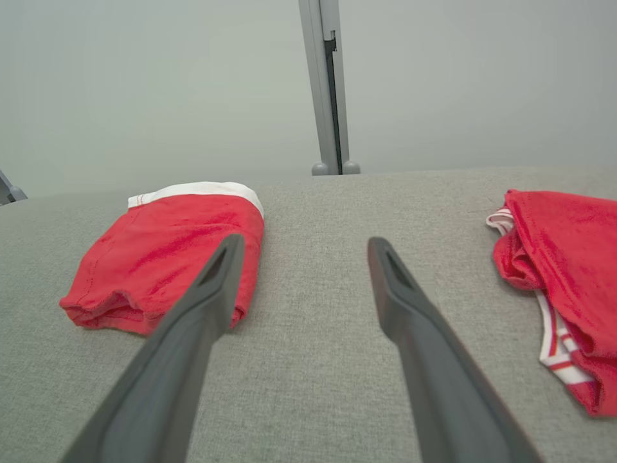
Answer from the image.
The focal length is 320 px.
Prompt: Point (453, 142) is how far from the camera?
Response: 63.3 centimetres

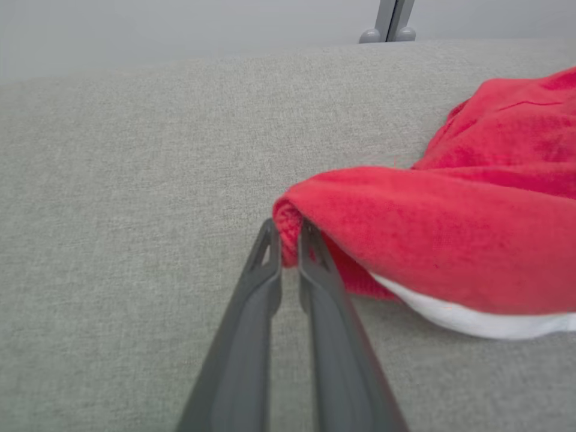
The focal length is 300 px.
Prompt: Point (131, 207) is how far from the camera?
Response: 17.7 centimetres

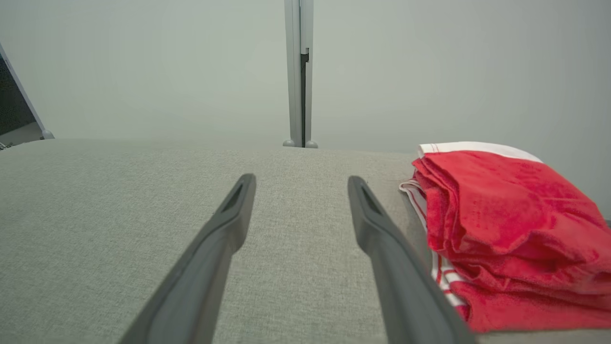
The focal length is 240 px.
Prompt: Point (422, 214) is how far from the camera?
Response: 24.2 centimetres

